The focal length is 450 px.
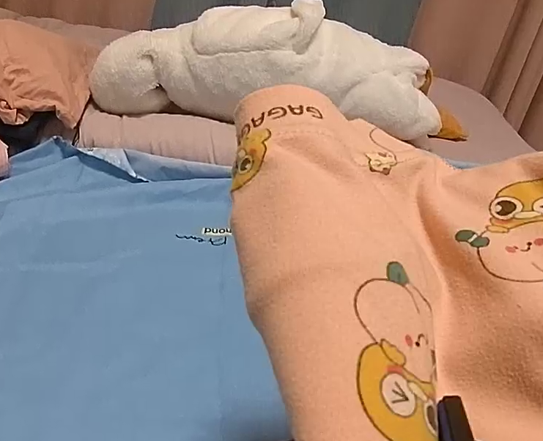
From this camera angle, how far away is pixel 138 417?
12.94 inches

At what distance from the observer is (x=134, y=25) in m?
1.276

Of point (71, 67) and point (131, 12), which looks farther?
point (131, 12)

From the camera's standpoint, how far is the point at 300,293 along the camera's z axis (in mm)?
103

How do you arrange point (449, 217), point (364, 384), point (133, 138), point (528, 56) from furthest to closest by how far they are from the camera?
1. point (528, 56)
2. point (133, 138)
3. point (449, 217)
4. point (364, 384)

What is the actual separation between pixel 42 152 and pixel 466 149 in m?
0.801

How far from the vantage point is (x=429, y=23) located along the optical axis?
123.2cm

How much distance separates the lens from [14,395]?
0.323 meters

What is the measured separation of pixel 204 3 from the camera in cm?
125.8

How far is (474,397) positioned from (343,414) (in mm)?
47

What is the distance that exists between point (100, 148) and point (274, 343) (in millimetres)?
632

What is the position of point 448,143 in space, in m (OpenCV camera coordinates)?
(0.358, -0.171, 0.892)

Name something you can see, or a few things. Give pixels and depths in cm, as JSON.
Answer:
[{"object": "white plush toy", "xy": [259, 67], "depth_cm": 64.9}, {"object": "peach garment", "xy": [538, 316], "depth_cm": 11.0}]

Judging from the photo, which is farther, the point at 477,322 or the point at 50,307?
the point at 50,307

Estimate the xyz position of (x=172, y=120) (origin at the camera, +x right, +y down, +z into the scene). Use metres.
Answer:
(-0.163, -0.161, 0.707)

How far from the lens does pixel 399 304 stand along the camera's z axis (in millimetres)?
106

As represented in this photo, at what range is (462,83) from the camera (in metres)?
1.317

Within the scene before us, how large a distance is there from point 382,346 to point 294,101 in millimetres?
87
